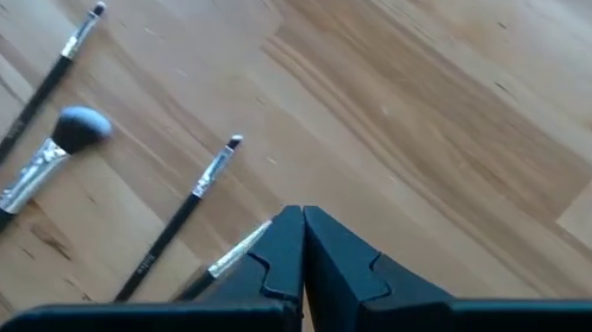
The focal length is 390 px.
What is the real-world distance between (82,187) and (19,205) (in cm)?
3.7

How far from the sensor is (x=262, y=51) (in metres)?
0.210

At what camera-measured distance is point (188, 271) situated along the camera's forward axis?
19.8 centimetres

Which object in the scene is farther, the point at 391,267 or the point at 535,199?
the point at 535,199

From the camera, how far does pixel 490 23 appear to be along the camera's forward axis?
0.671 ft

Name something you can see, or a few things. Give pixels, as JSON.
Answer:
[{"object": "thin brush", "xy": [234, 255]}]

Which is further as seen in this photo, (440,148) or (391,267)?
(440,148)

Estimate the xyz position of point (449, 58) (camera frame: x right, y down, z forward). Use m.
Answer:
(0.079, -0.055, 0.203)

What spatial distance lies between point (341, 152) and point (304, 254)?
0.403 ft

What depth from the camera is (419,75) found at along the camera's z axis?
20.3 cm

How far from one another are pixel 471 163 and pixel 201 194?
136mm

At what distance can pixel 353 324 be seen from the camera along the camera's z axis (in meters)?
0.064

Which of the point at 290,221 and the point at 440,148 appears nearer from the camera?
the point at 290,221

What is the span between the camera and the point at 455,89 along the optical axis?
0.201m

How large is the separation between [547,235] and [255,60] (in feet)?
0.550

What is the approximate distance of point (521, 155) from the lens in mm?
195

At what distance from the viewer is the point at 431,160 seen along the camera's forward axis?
198 millimetres

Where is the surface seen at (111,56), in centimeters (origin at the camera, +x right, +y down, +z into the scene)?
(-10.7, -6.3, 21.6)
